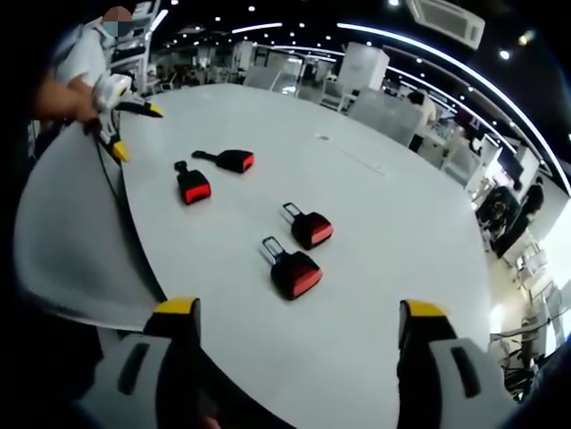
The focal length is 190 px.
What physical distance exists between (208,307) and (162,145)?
46.7 centimetres

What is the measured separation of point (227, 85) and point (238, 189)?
66.50 inches

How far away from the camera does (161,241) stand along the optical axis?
0.223 m

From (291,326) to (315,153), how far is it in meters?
0.447

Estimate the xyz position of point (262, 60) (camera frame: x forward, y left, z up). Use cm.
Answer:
(388.7, 81.9, 447.6)

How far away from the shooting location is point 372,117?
3.237ft

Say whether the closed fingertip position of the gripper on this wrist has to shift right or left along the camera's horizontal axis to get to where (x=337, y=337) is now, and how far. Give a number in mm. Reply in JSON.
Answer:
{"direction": "right", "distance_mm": 50}

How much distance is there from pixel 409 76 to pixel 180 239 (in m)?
5.956

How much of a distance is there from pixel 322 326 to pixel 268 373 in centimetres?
8.4

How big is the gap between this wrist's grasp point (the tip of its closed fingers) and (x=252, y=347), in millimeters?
93

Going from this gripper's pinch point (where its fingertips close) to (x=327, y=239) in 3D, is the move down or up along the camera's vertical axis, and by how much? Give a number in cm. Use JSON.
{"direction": "up", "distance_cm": 3.0}

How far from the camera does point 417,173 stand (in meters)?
0.630

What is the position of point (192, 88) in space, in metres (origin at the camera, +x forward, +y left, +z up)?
(1.180, 0.863, 1.129)

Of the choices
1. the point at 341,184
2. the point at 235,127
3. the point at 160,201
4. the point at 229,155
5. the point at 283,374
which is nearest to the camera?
the point at 283,374

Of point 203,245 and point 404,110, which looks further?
point 404,110

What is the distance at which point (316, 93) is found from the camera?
4.002m

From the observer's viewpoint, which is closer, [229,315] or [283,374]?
[283,374]

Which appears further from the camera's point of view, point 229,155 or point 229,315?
point 229,155

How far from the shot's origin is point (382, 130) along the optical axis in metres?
0.965

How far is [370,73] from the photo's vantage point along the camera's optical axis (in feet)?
11.228

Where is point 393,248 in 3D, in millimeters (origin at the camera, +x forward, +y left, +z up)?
(306, -185, -54)

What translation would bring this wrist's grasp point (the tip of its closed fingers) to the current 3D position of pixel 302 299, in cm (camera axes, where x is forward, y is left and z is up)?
(8.9, -0.8, -3.6)

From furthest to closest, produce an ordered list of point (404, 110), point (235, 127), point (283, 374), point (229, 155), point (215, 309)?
point (404, 110), point (235, 127), point (229, 155), point (215, 309), point (283, 374)

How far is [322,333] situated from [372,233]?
0.204 m

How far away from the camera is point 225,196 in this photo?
0.315m

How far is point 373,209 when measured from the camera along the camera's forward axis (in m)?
0.375

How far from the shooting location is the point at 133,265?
0.613ft
